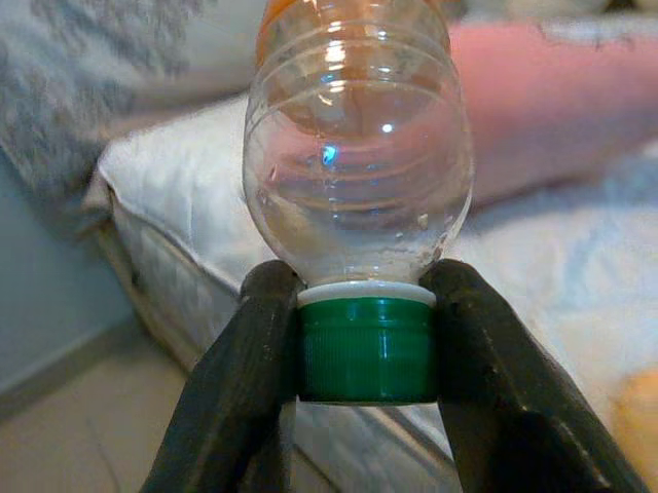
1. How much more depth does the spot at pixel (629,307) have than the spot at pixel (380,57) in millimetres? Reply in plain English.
The spot at pixel (629,307) is farther by 177 millimeters.
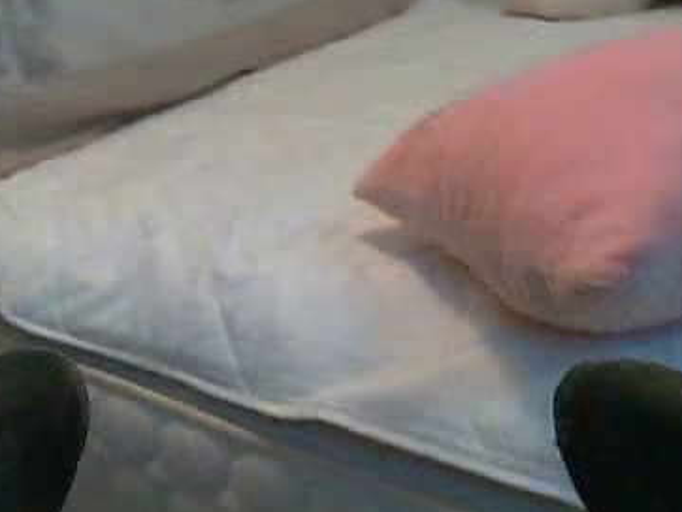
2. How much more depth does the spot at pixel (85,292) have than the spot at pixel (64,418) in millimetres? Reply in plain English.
The spot at pixel (85,292) is farther by 521 millimeters.
